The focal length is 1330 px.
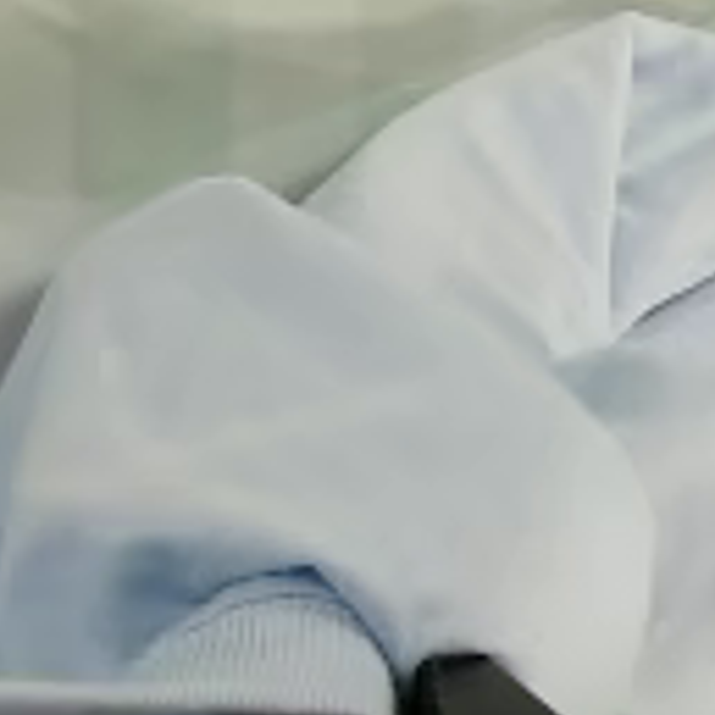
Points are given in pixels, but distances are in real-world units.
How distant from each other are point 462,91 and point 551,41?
47mm

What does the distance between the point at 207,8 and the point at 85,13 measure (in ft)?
0.100

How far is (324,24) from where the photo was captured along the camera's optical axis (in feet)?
1.006

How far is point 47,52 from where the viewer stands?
0.839 ft

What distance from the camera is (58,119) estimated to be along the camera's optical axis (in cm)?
25.8

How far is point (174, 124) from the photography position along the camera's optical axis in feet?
0.910

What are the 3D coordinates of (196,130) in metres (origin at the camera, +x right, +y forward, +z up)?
(-0.033, 0.281, 0.047)

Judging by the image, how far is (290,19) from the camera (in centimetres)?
29.9

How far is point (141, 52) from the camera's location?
0.889 ft

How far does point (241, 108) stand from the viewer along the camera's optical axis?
0.951ft

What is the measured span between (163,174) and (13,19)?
4.2 cm

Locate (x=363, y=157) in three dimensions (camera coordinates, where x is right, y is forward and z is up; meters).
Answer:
(0.001, 0.311, 0.046)

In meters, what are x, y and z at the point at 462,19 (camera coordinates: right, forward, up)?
(0.027, 0.342, 0.085)

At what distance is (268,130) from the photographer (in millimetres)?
296

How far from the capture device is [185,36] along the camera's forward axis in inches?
10.98
